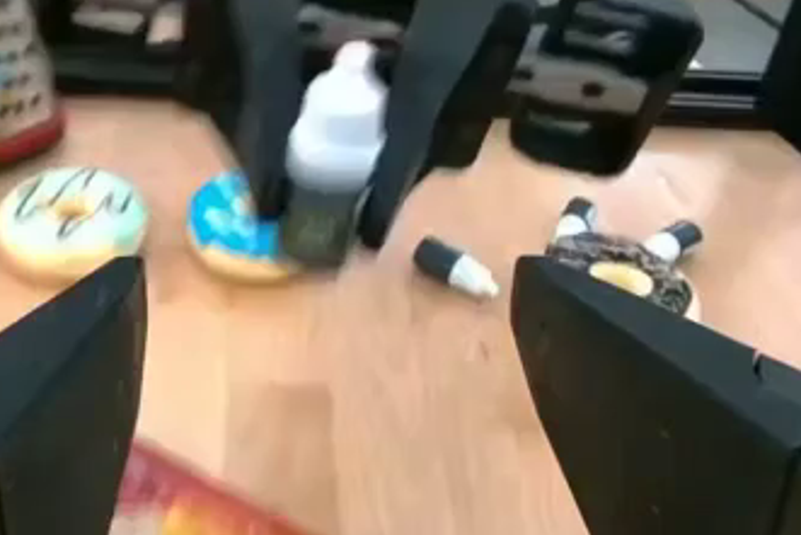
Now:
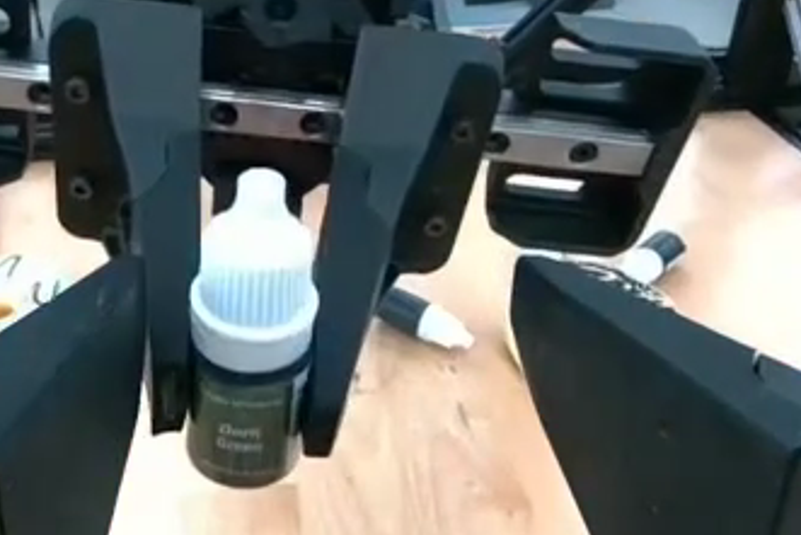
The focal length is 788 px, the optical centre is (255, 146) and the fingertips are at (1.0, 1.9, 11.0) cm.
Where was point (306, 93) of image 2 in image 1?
[378, 17]
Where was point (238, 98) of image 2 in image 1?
[325, 15]
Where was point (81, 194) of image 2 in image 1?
[195, 75]
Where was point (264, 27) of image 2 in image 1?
out of view
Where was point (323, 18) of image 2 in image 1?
out of view
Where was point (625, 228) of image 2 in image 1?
[617, 155]
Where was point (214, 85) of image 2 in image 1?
[307, 3]
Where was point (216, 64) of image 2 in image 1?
out of view
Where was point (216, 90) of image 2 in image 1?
[308, 7]
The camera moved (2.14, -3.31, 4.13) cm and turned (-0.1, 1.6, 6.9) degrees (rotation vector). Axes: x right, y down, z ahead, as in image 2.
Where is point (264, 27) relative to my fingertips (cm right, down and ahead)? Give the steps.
Same point in image 1: out of view, so can't triangulate
Depth ≈ 17.4 cm
Right of the camera = (x − centre x) × depth ÷ focal length = (264 − 255) × 17.4 ÷ 788 = 0.2 cm
Down from the camera = (y − centre y) × depth ÷ focal length = (27 − 146) × 17.4 ÷ 788 = -2.6 cm
Offset = (right, down, depth) − fingertips = (0.2, -2.6, 17.4) − (1.0, 1.9, 11.0) = (-0.8, -4.5, 6.4) cm
Is that point where the fingertips would close? no
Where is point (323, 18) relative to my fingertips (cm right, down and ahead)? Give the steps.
Same point in image 1: out of view, so can't triangulate
Depth ≈ 17.4 cm
Right of the camera = (x − centre x) × depth ÷ focal length = (323 − 255) × 17.4 ÷ 788 = 1.5 cm
Down from the camera = (y − centre y) × depth ÷ focal length = (18 − 146) × 17.4 ÷ 788 = -2.8 cm
Offset = (right, down, depth) − fingertips = (1.5, -2.8, 17.4) − (1.0, 1.9, 11.0) = (0.5, -4.7, 6.4) cm
Is that point where the fingertips would close? no
